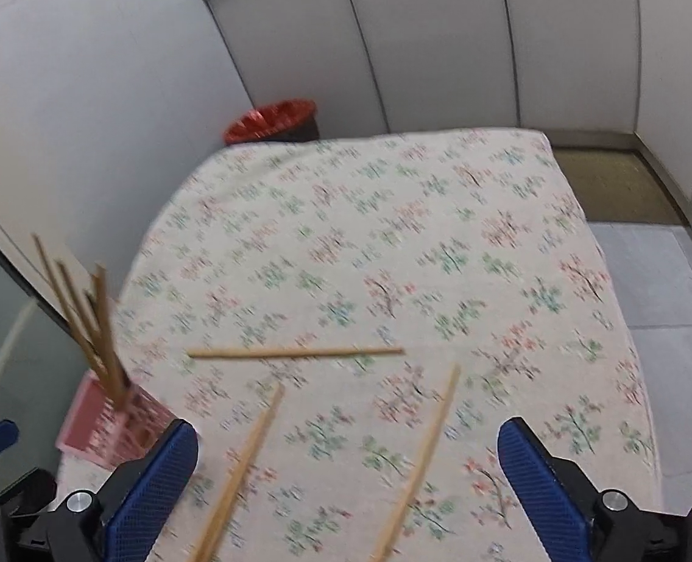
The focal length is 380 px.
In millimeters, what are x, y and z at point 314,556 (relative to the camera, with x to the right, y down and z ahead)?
(-23, 192, 210)

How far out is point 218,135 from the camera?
0.93 meters

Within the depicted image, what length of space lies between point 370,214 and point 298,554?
1.216 ft

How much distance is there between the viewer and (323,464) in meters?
0.26

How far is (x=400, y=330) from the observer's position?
1.083 feet

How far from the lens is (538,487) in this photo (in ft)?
0.25

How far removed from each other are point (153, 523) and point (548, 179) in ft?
1.62

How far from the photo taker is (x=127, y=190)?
64.7 centimetres

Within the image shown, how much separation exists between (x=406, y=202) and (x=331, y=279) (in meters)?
0.14

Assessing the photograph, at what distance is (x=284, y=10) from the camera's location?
828 mm

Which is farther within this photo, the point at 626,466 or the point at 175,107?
the point at 175,107

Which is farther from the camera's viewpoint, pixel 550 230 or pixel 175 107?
pixel 175 107

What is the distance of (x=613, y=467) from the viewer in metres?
0.19

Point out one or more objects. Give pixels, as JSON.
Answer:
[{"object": "red bin", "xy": [273, 120]}]

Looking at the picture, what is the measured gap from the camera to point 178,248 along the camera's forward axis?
1.723ft

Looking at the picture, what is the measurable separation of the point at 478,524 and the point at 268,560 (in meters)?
0.15

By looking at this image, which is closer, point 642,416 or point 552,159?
point 642,416

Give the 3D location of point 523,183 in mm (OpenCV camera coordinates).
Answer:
(218, -125, 419)
